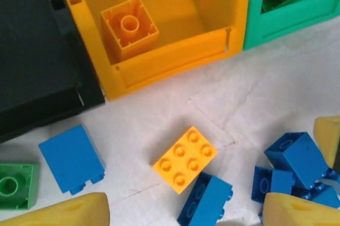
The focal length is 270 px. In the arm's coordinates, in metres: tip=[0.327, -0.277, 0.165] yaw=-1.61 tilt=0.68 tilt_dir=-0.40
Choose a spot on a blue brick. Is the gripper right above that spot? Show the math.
Blue brick: pixel (205, 205)
Where the gripper would land: (138, 176)
Offset right in the picture ≈ 0.047 m
Offset up in the picture ≈ -0.020 m
Picture right, in the arm's axes = (cos(yaw), sin(yaw)) = (cos(-1.61), sin(-1.61)) = (-0.039, -0.999)
Picture up, in the arm's axes = (-sin(yaw), cos(yaw)) = (0.999, -0.039)
Move = offset right · picture right + offset up · picture up = 0.047 · (-0.039, -0.999) + (-0.020) · (0.999, -0.039) = (-0.022, -0.046) m
Goal = tip + move = (0.327, -0.277) + (-0.022, -0.046) = (0.305, -0.323) m
Distance to move = √((-0.022)² + (-0.046)²) = 0.051 m
Lined up (within 0.02 m)? 0.051 ≥ 0.02, so no
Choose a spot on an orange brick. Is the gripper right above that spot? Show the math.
Orange brick: pixel (185, 157)
Where the gripper would land: (138, 176)
Offset right in the picture ≈ 0.034 m
Offset up in the picture ≈ 0.016 m
Picture right, in the arm's axes = (cos(yaw), sin(yaw)) = (cos(-1.61), sin(-1.61)) = (-0.039, -0.999)
Picture up, in the arm's axes = (-sin(yaw), cos(yaw)) = (0.999, -0.039)
Move = offset right · picture right + offset up · picture up = 0.034 · (-0.039, -0.999) + 0.016 · (0.999, -0.039) = (0.015, -0.035) m
Goal = tip + move = (0.327, -0.277) + (0.015, -0.035) = (0.342, -0.312) m
Distance to move = √(0.015² + (-0.035)²) = 0.038 m
Lined up (within 0.02 m)? 0.038 ≥ 0.02, so no
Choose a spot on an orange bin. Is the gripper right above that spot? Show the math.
Orange bin: pixel (182, 14)
Where the gripper would land: (138, 176)
Offset right in the picture ≈ 0.036 m
Offset up in the picture ≈ 0.147 m
Picture right, in the arm's axes = (cos(yaw), sin(yaw)) = (cos(-1.61), sin(-1.61)) = (-0.039, -0.999)
Picture up, in the arm's axes = (-sin(yaw), cos(yaw)) = (0.999, -0.039)
Move = offset right · picture right + offset up · picture up = 0.036 · (-0.039, -0.999) + 0.147 · (0.999, -0.039) = (0.145, -0.042) m
Goal = tip + move = (0.327, -0.277) + (0.145, -0.042) = (0.472, -0.319) m
Distance to move = √(0.145² + (-0.042)²) = 0.151 m
Lined up (within 0.02 m)? 0.151 ≥ 0.02, so no
